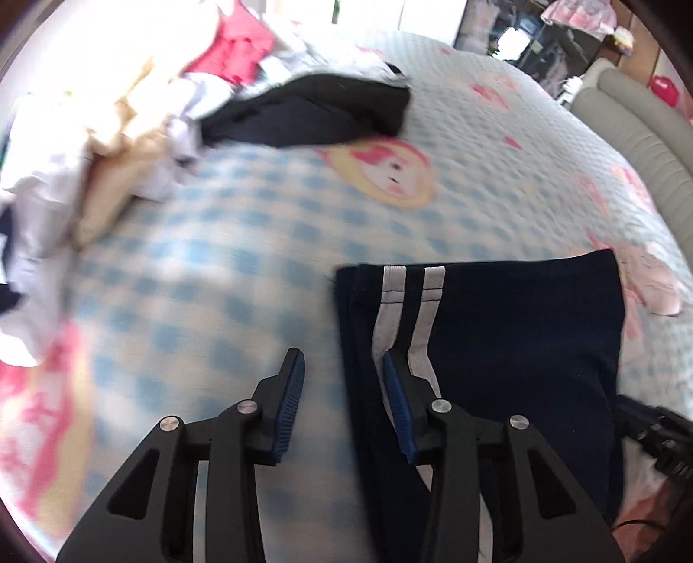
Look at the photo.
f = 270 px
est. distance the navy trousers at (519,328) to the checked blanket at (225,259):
7 inches
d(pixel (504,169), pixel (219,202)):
13 inches
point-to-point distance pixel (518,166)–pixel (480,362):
13 inches
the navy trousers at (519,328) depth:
6 inches
